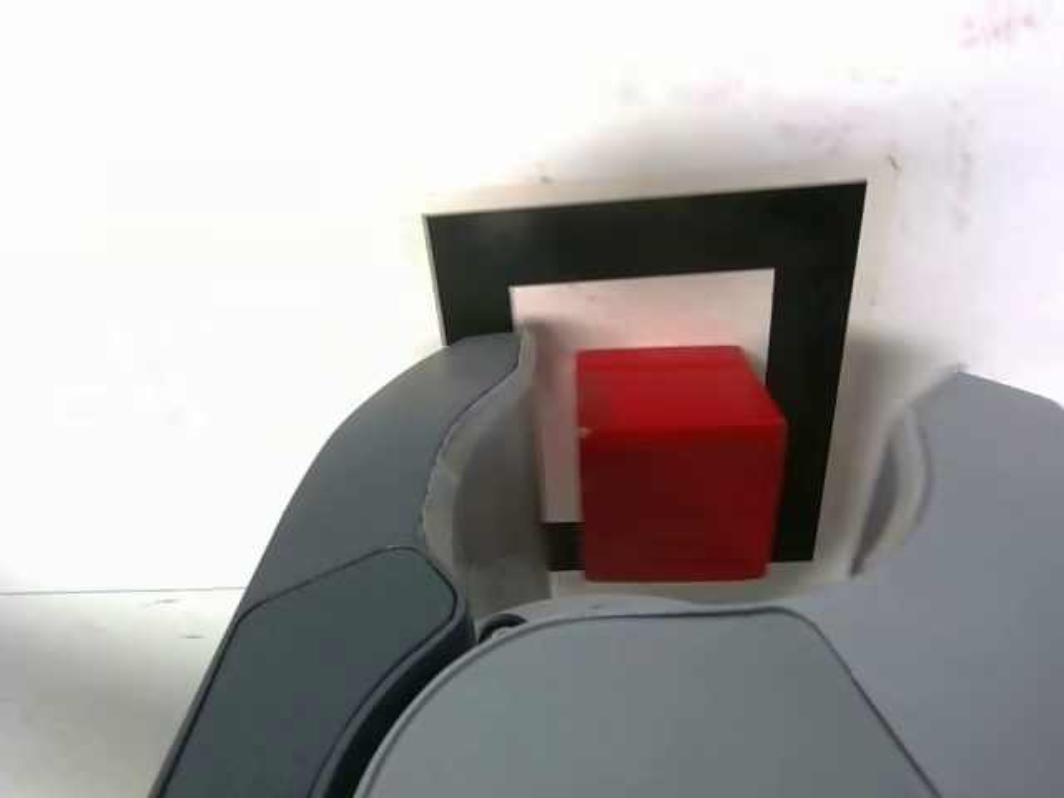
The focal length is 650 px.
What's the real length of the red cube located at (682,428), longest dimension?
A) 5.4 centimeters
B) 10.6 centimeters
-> A
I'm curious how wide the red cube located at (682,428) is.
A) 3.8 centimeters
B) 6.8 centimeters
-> A
